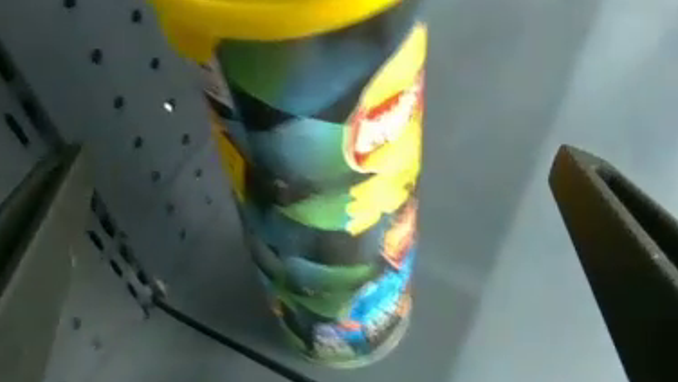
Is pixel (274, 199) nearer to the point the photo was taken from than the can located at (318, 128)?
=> no
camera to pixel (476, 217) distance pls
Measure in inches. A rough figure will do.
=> 13 in
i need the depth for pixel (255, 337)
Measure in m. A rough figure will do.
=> 0.29 m
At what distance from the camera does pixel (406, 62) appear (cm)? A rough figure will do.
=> 15 cm
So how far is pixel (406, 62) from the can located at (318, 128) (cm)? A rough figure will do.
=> 3 cm
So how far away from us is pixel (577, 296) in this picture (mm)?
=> 295 mm
